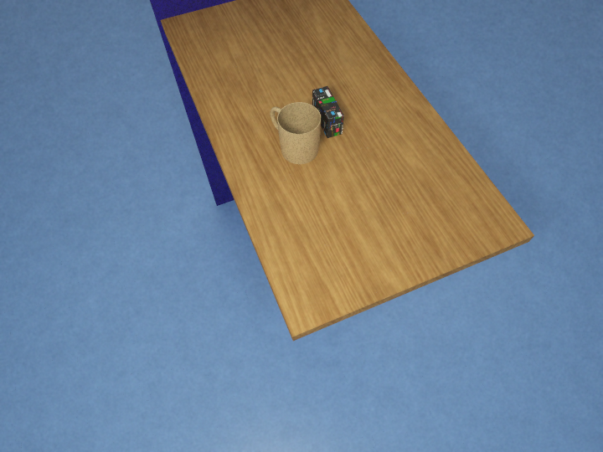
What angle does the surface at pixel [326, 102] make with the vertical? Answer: 89 degrees.
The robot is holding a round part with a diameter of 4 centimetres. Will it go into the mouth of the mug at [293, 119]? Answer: Yes.
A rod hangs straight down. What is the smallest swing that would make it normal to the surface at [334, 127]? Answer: 90 degrees.
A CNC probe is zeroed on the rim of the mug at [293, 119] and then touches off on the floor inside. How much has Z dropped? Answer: 9 centimetres.
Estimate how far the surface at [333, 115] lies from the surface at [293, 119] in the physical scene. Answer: 9 centimetres.
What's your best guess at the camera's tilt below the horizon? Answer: 60 degrees.
